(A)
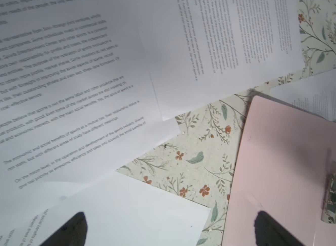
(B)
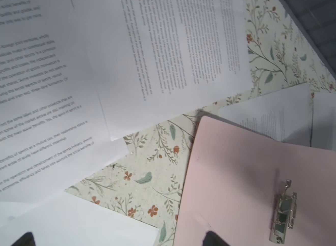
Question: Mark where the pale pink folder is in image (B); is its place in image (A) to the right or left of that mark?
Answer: Right

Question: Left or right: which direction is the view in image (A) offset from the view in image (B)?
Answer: Left

